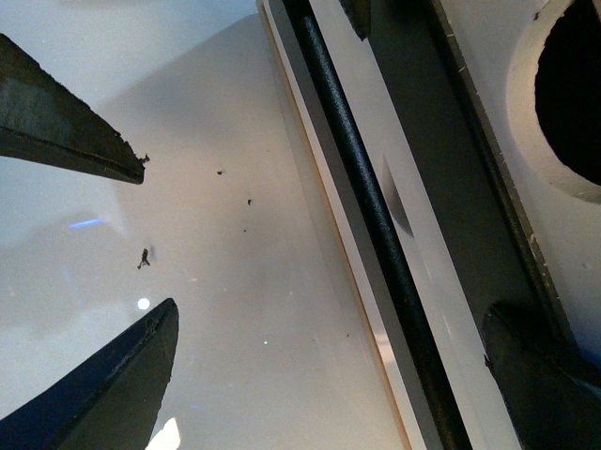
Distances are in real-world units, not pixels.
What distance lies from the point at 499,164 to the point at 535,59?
23 mm

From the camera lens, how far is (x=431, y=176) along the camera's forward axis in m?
0.11

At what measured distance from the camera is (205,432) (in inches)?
9.12

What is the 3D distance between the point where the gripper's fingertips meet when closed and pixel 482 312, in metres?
0.04

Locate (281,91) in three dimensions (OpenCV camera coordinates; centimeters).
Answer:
(-1.4, -9.8, 26.4)

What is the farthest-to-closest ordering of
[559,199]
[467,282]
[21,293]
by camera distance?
1. [21,293]
2. [467,282]
3. [559,199]

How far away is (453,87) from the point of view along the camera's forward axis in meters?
0.09

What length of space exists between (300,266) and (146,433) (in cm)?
17.3

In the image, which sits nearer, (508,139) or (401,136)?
(508,139)

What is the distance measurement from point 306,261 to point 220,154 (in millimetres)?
93

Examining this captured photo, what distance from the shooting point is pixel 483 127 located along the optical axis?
8.9 centimetres

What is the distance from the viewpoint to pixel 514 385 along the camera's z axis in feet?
0.29

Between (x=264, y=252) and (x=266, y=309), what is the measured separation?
38 mm

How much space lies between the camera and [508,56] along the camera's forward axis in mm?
79

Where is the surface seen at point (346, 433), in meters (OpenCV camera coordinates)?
(0.030, 0.136, 0.247)

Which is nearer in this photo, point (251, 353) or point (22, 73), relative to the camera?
point (22, 73)

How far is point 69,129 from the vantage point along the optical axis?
100 millimetres

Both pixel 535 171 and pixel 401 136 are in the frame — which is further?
pixel 401 136

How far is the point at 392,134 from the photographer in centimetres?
12.2

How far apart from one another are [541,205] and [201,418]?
0.742 feet

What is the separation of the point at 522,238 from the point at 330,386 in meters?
0.20

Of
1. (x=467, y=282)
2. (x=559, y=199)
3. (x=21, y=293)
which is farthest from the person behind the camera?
(x=21, y=293)

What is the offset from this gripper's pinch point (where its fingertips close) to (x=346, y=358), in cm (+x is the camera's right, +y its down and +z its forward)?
(2.3, 6.5, 15.2)

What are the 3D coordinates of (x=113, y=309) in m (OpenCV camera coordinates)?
(-0.116, 0.050, 0.229)

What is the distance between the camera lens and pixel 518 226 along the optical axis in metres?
0.09

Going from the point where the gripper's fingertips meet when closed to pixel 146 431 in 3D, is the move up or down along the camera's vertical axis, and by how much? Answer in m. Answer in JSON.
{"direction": "down", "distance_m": 0.024}

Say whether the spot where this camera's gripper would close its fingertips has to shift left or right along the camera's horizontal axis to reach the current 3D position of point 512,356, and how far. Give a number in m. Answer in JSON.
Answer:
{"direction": "right", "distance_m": 0.043}
